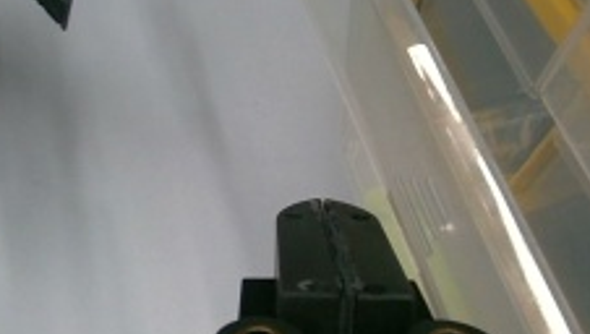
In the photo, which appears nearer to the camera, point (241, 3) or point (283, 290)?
point (283, 290)

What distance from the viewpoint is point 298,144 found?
1.025ft

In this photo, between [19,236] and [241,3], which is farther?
[241,3]

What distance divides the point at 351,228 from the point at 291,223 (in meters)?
0.012

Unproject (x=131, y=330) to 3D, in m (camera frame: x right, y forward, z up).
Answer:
(-0.076, 0.256, -0.076)

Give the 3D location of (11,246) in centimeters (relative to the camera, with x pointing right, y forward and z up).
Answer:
(-14.1, 27.2, -4.0)

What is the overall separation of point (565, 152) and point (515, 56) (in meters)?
0.041

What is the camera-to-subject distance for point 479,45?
0.265 meters

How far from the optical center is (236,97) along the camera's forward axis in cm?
32.5

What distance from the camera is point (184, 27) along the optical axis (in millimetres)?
347

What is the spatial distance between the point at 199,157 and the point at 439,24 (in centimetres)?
14.1

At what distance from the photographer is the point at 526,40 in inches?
8.57

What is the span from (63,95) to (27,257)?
9.8 centimetres

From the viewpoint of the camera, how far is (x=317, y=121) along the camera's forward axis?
0.321m

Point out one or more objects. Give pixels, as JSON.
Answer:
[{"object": "clear wall", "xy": [549, 152]}]

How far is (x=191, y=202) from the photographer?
0.291 meters

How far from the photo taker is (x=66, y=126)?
30.8cm

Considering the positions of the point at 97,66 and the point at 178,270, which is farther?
the point at 97,66
